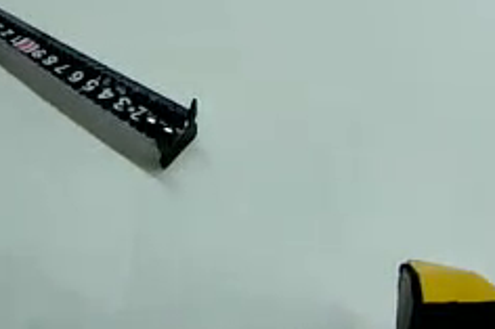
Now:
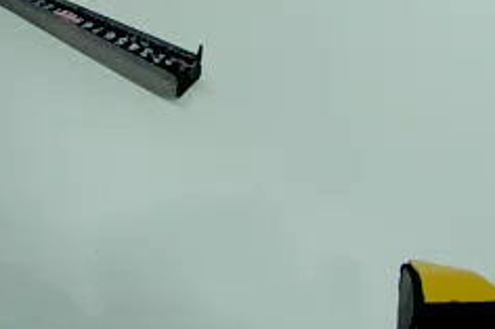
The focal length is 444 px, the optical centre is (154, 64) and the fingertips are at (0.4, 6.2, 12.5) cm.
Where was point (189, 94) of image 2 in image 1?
[178, 164]
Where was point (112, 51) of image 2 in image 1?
[80, 101]
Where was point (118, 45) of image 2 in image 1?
[85, 91]
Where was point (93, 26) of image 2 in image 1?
[56, 62]
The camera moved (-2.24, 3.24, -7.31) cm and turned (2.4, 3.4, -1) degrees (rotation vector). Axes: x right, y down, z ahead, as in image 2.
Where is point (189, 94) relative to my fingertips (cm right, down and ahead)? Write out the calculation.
In image 1: (178, 164)
Lens distortion: small
With the camera's turn undone = (178, 164) rotated by (-2.4, -3.4, 1) degrees = (150, 184)
Parallax in y = 184 − 94 = 90 px
Pixels from centre = 184 − 64 = 120 px
Depth = (focal length × move down − pixels from centre × move ahead) / parallax = (444 × 3.24 − 120 × (-7.31)) / 90 = (1438.56 − (-877.2)) / 90 = 2315.76 / 90 = 25.7 cm
Right of the camera = (x − centre x) × depth / focal length = (189 − 154) × 25.7 / 444 = 2.0 cm
Down from the camera = (y − centre y) × depth / focal length = (94 − 64) × 25.7 / 444 = 1.7 cm
Offset = (right, down, depth) − fingertips = (2.0, 1.7, 25.7) − (0.4, 6.2, 12.5) = (1.6, -4.5, 13.2) cm
Between the fingers? no
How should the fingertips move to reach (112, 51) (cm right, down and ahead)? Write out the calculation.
In image 1: (80, 101)
Lens distortion: small
With the camera's turn undone = (80, 101) rotated by (-2.4, -3.4, 1) degrees = (51, 119)
Parallax in y = 119 − 51 = 68 px
Pixels from centre = 119 − 64 = 55 px
Depth = (focal length × move down − pixels from centre × move ahead) / parallax = (444 × 3.24 − 55 × (-7.31)) / 68 = (1438.56 − (-402.05)) / 68 = 1840.61 / 68 = 27.1 cm
Right of the camera = (x − centre x) × depth / focal length = (112 − 154) × 27.1 / 444 = -2.6 cm
Down from the camera = (y − centre y) × depth / focal length = (51 − 64) × 27.1 / 444 = -0.8 cm
Offset = (right, down, depth) − fingertips = (-2.6, -0.8, 27.1) − (0.4, 6.2, 12.5) = (-3.0, -7.0, 14.6) cm
Between the fingers? no
